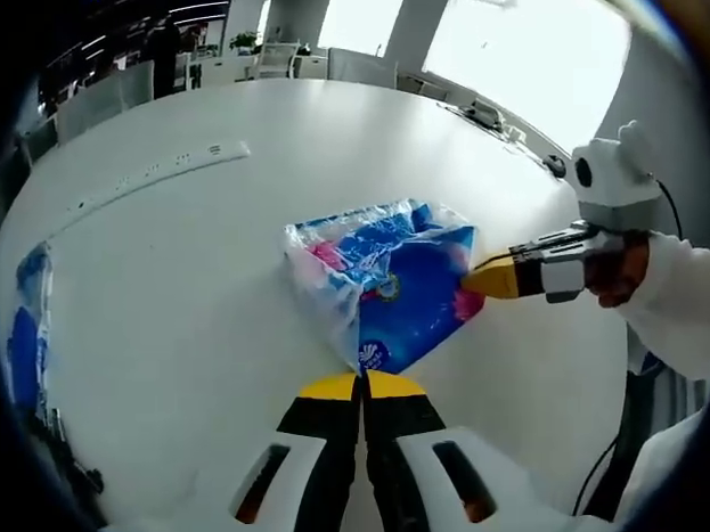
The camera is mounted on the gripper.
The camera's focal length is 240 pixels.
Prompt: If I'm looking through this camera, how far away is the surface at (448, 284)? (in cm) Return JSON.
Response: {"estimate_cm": 16.5}

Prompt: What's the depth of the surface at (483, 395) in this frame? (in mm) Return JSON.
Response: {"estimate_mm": 126}

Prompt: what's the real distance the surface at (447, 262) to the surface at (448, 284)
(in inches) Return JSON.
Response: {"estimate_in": 0.6}

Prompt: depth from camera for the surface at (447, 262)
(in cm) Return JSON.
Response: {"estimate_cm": 16.8}

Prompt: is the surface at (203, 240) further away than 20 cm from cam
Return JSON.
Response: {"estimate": false}

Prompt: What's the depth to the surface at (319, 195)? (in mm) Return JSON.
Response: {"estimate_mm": 214}

